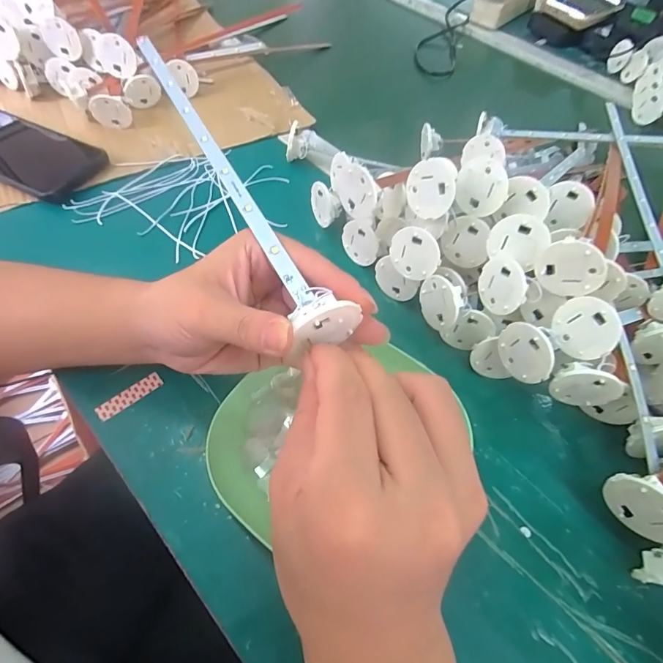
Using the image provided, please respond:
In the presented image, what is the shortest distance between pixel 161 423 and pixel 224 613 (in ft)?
0.392

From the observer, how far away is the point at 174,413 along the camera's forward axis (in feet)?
0.917

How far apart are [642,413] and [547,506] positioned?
83mm

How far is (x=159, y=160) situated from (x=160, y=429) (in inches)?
11.24

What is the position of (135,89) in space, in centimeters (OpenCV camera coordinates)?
(-21.2, -26.2, 44.5)

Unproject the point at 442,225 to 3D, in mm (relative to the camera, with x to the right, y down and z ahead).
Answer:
(81, -78, 299)

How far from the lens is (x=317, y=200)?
0.371m

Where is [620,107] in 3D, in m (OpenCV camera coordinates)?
(0.412, -0.320, 0.586)

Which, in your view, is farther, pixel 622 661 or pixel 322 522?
pixel 622 661

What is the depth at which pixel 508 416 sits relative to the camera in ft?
0.955

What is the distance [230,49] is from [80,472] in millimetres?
567

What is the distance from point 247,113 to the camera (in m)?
0.470

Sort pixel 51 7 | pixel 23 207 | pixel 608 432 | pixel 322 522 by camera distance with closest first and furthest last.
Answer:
pixel 322 522 → pixel 608 432 → pixel 23 207 → pixel 51 7

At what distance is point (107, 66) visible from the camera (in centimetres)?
43.3

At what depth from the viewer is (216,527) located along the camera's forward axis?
241mm

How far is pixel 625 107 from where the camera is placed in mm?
585

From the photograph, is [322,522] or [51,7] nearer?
[322,522]

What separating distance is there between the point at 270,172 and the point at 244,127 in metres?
0.083

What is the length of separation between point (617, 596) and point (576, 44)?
775 millimetres

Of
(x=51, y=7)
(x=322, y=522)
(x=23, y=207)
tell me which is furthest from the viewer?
(x=51, y=7)

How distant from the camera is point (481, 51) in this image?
26.68 inches

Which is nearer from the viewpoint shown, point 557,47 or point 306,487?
point 306,487

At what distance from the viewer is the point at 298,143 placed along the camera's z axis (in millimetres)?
411
